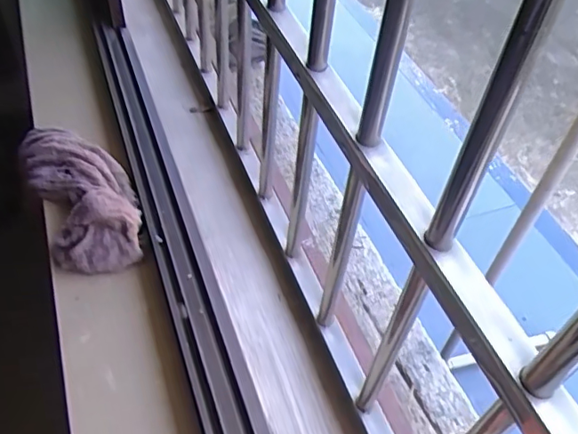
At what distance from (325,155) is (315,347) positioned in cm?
86.2

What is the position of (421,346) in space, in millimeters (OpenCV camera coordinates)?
(275, 269, 1125)

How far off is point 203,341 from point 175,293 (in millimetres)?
71

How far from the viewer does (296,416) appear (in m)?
0.584

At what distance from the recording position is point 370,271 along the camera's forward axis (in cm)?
127.4

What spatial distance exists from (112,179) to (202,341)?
26.6cm

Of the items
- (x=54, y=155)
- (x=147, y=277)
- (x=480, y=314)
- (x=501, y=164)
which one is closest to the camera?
(x=480, y=314)

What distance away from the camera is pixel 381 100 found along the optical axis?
41.0cm

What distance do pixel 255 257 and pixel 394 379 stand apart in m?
0.546

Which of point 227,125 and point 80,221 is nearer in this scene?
point 80,221

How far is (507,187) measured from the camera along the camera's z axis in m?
2.318

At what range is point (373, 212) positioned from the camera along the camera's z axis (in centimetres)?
150.5

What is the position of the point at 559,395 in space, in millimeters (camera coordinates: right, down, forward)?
(150, 99, 300)

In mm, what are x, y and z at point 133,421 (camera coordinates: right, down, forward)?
(-161, 213, 563)

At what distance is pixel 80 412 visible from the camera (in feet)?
1.861

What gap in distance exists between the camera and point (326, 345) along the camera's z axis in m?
0.650

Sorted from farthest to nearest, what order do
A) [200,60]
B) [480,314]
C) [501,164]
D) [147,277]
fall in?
[501,164], [200,60], [147,277], [480,314]

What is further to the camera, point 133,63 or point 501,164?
point 501,164

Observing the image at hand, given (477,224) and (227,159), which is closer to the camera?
(227,159)

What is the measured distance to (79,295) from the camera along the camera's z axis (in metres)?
0.647

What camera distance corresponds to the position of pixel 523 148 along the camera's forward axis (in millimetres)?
2574

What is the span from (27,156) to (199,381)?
1.366 ft

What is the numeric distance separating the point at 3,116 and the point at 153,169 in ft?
2.227
